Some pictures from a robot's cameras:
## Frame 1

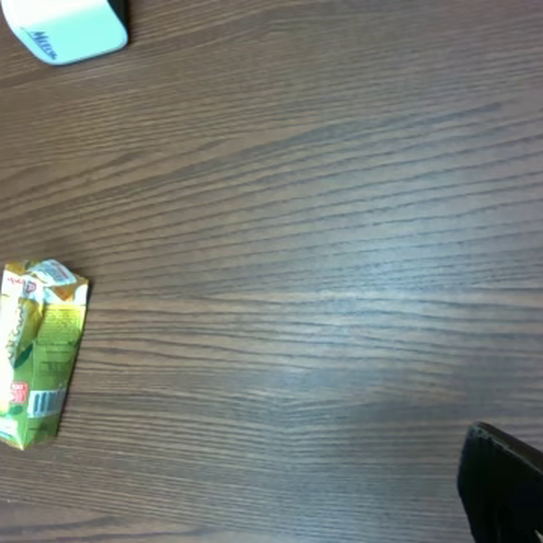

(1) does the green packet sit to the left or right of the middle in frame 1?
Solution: Left
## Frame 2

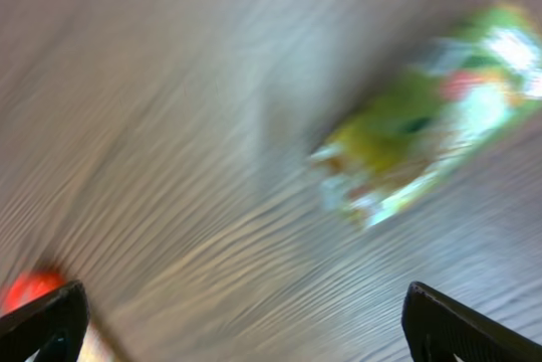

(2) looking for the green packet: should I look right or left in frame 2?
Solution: Right
